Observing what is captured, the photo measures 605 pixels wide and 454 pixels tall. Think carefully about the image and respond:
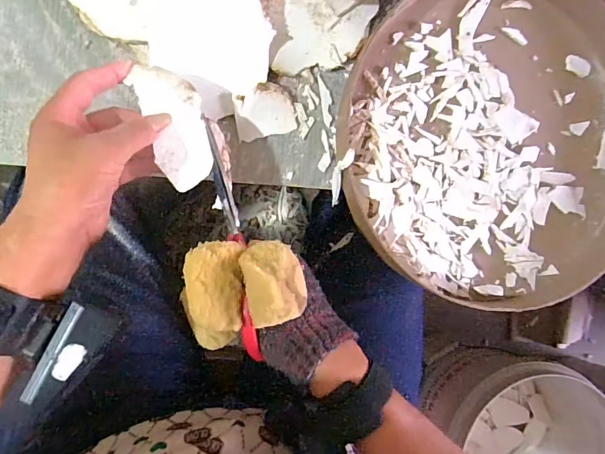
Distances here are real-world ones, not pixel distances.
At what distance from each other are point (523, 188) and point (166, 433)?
1.233 ft

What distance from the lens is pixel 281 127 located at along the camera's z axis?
377 mm

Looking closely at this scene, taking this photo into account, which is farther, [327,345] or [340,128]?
[340,128]

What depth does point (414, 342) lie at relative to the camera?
0.43 meters

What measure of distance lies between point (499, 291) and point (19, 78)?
461 mm

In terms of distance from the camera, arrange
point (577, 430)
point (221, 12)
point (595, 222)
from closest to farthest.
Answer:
1. point (221, 12)
2. point (595, 222)
3. point (577, 430)

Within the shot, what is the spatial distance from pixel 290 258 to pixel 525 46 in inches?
12.59

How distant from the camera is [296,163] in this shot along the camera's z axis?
0.38m

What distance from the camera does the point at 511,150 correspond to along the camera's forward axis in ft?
1.31

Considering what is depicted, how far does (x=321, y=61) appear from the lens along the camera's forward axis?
375mm

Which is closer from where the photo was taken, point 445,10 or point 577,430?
point 445,10

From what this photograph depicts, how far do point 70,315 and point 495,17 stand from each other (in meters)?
0.43

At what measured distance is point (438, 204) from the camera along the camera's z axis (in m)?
0.39

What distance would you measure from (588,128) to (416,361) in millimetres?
294

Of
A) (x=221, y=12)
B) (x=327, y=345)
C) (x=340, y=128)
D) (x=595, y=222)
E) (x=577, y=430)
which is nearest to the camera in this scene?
(x=327, y=345)

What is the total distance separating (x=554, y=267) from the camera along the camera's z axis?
406mm

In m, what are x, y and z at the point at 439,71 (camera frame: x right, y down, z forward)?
(0.127, -0.144, 0.384)

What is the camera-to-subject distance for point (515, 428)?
0.73 metres

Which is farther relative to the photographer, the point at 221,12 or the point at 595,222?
the point at 595,222

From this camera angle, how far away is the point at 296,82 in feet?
1.25

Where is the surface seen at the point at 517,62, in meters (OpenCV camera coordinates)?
(0.208, -0.160, 0.400)

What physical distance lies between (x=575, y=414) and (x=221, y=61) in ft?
2.47

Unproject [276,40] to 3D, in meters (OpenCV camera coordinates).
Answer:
(-0.022, -0.160, 0.360)
